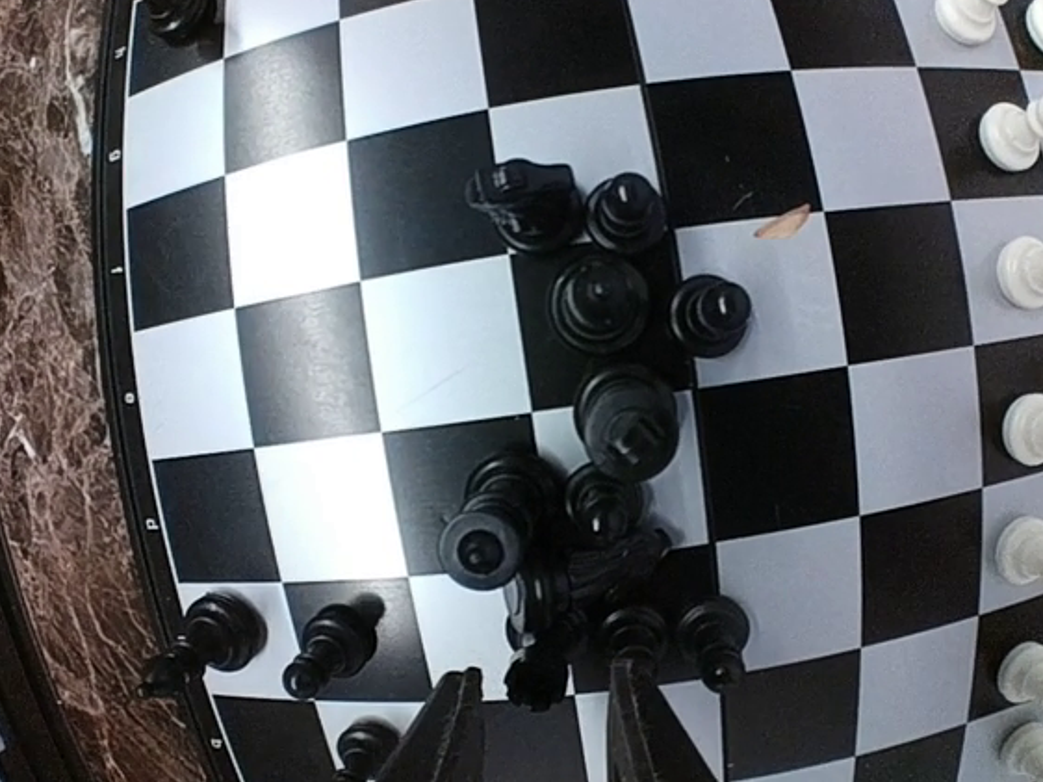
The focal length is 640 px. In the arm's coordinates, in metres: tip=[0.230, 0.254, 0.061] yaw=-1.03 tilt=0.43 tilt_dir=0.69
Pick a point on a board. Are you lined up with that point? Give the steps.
Board: pixel (327, 337)
Where the gripper would land: (547, 686)
Error right in the picture ≈ -0.047 m
Error up in the picture ≈ 0.059 m
Picture right, in the arm's axes = (cos(yaw), sin(yaw)) = (cos(-1.03), sin(-1.03)) = (0.515, -0.857)
Picture up, in the arm's axes = (-sin(yaw), cos(yaw)) = (0.857, 0.515)
Move = error right × picture right + error up × picture up = -0.047 × (0.515, -0.857) + 0.059 × (0.857, 0.515) = (0.026, 0.071) m
New position = tip + move = (0.230, 0.254) + (0.026, 0.071) = (0.256, 0.325) m
Distance to move = √(0.026² + 0.071²) = 0.076 m
Lined up (within 0.02 m)? 0.076 ≥ 0.02, so no
